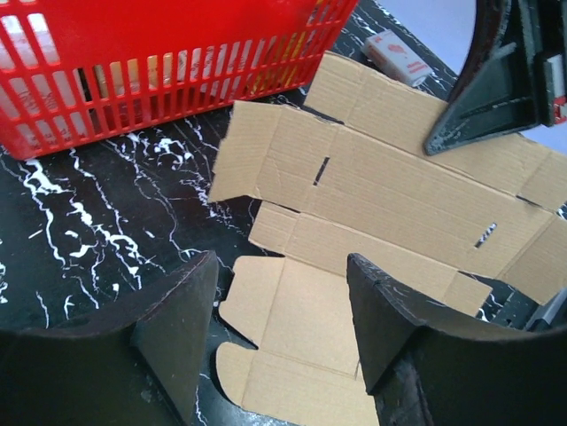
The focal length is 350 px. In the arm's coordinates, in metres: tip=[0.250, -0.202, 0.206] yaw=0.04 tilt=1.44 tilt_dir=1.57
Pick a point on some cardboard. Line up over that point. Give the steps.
Cardboard: at (339, 170)
Spot straight below the gripper: (225, 346)
Gap right in the image ≈ 0.075 m
Gap up in the image ≈ 0.135 m
Image right, in the arm's axes = (cos(yaw), sin(yaw)) = (cos(0.04), sin(0.04)) = (0.999, 0.040)
Image up, in the arm's axes = (-sin(yaw), cos(yaw)) = (-0.040, 0.999)
Move = gap right × image right + gap up × image up = 0.075 × (0.999, 0.040) + 0.135 × (-0.040, 0.999) = (0.070, 0.138) m
Target = tip + move = (0.250, -0.202) + (0.070, 0.138) = (0.320, -0.064) m
Distance to move = √(0.070² + 0.138²) = 0.155 m
Lined up to begin with (within 0.02 m)? 0.155 ≥ 0.02, so no
